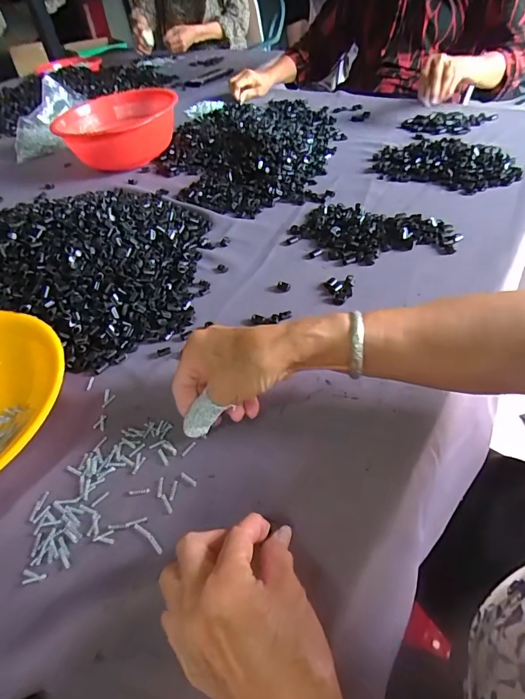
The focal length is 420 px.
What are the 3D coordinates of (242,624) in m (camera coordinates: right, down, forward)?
(-0.010, 0.143, 0.216)

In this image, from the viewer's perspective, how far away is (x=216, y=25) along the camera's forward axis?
1471 millimetres

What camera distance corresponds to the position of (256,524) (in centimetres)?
28.1

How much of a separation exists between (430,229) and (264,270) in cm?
23.0

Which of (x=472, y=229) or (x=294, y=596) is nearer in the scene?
(x=294, y=596)

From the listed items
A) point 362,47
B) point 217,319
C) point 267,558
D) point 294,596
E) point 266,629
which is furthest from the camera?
point 362,47

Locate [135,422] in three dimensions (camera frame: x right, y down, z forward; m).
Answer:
(-0.119, 0.068, 0.389)

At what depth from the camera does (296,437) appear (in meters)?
0.359

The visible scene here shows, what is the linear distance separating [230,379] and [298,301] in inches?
7.68

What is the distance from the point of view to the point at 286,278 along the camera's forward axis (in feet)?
1.690

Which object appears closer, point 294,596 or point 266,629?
point 266,629

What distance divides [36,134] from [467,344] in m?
1.018

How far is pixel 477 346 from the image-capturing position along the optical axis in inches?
11.51

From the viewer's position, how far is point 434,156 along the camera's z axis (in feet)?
2.206

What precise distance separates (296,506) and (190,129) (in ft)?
2.547

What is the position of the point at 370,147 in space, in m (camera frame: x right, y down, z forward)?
(0.203, -0.378, 0.780)

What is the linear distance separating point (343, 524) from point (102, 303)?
0.343m

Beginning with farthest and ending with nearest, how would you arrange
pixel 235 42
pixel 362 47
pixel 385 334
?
pixel 235 42, pixel 362 47, pixel 385 334

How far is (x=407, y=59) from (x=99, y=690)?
123.9 centimetres

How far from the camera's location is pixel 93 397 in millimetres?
411

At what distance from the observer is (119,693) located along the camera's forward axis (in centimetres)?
25.0

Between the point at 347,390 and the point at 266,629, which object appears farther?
the point at 347,390

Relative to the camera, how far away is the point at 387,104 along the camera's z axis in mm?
953
